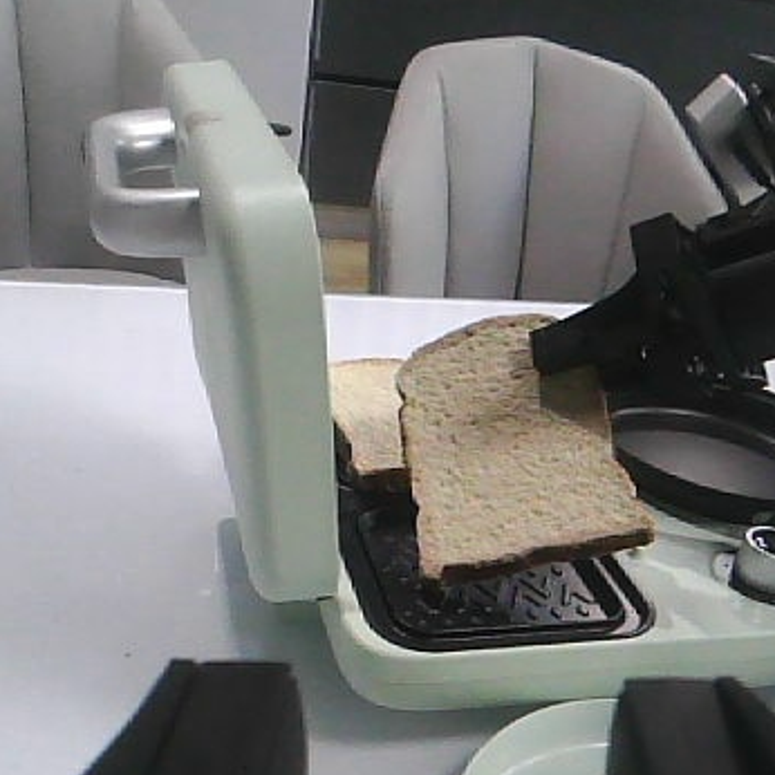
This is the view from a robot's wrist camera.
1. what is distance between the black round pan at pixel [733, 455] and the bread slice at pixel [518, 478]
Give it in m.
0.235 m
